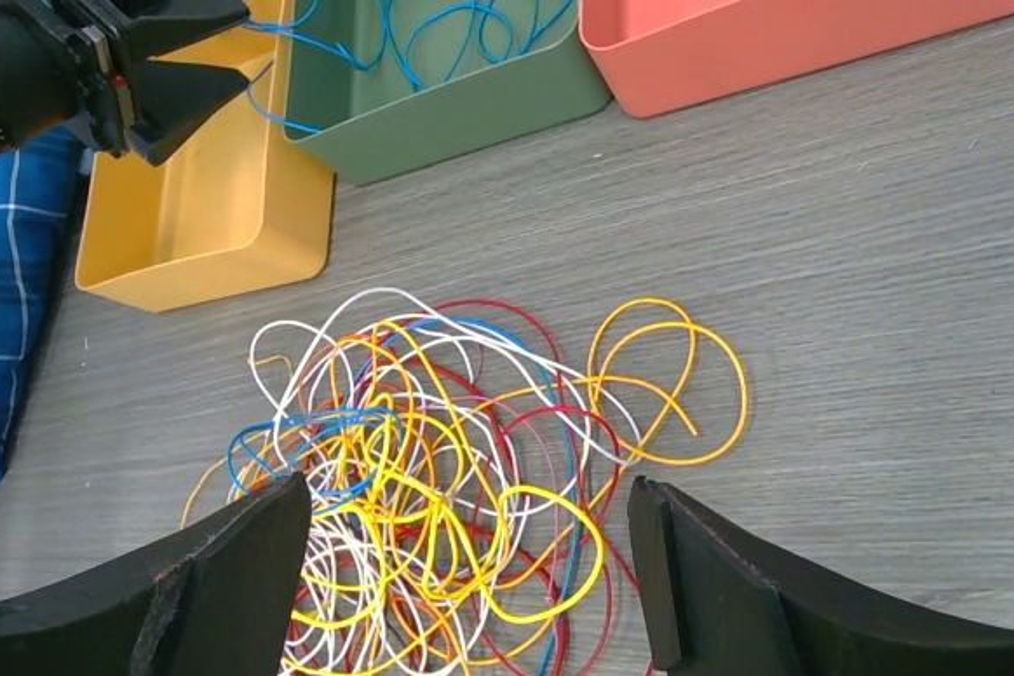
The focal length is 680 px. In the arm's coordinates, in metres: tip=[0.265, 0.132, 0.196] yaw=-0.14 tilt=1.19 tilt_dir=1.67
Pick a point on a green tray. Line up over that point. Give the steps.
Green tray: at (384, 129)
Spot straight below the gripper: (680, 547)
Gap right in the picture ≈ -0.131 m
Gap up in the picture ≈ 0.224 m
Picture right, in the arm's axes = (cos(yaw), sin(yaw)) = (cos(-0.14), sin(-0.14)) = (0.990, -0.140)
Picture up, in the arm's axes = (-sin(yaw), cos(yaw)) = (0.140, 0.990)
Move = gap right × picture right + gap up × picture up = -0.131 × (0.990, -0.140) + 0.224 × (0.140, 0.990) = (-0.098, 0.240) m
Goal = tip + move = (0.265, 0.132) + (-0.098, 0.240) = (0.167, 0.372) m
Length of the move = √((-0.098)² + 0.240²) = 0.259 m
Lined up to begin with (within 0.02 m)? 0.259 ≥ 0.02, so no
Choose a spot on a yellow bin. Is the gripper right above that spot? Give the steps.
Yellow bin: at (232, 218)
Spot straight below the gripper: (680, 547)
Gap right in the picture ≈ -0.299 m
Gap up in the picture ≈ 0.240 m
Picture right, in the arm's axes = (cos(yaw), sin(yaw)) = (cos(-0.14), sin(-0.14)) = (0.990, -0.140)
Picture up, in the arm's axes = (-sin(yaw), cos(yaw)) = (0.140, 0.990)
Move = gap right × picture right + gap up × picture up = -0.299 × (0.990, -0.140) + 0.240 × (0.140, 0.990) = (-0.262, 0.279) m
Goal = tip + move = (0.265, 0.132) + (-0.262, 0.279) = (0.003, 0.411) m
Length of the move = √((-0.262)² + 0.279²) = 0.383 m
Lined up (within 0.02 m)? 0.383 ≥ 0.02, so no
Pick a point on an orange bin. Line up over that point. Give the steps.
Orange bin: at (666, 56)
Spot straight below the gripper: (680, 547)
Gap right in the picture ≈ 0.022 m (measured in the arm's xy plane; from this camera angle, the point appears left of the landing spot)
Gap up in the picture ≈ 0.208 m
Picture right, in the arm's axes = (cos(yaw), sin(yaw)) = (cos(-0.14), sin(-0.14)) = (0.990, -0.140)
Picture up, in the arm's axes = (-sin(yaw), cos(yaw)) = (0.140, 0.990)
Move = gap right × picture right + gap up × picture up = 0.022 × (0.990, -0.140) + 0.208 × (0.140, 0.990) = (0.051, 0.203) m
Goal = tip + move = (0.265, 0.132) + (0.051, 0.203) = (0.316, 0.335) m
Length of the move = √(0.051² + 0.203²) = 0.209 m
Lined up to begin with (within 0.02 m)? 0.209 ≥ 0.02, so no
